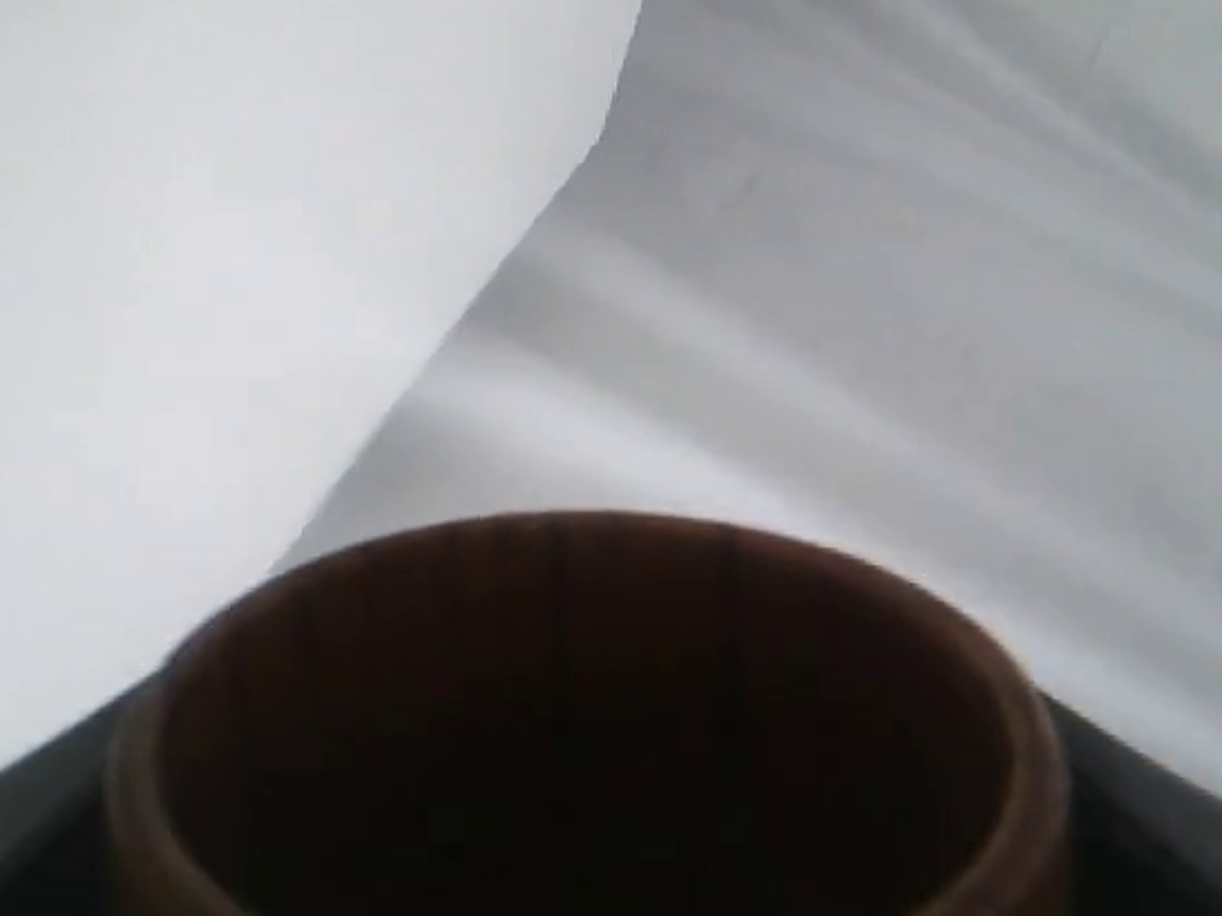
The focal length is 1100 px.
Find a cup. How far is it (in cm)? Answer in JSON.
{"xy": [579, 769], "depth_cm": 12.5}
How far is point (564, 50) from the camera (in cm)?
57.6
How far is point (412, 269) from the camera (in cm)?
51.9
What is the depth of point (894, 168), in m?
0.981
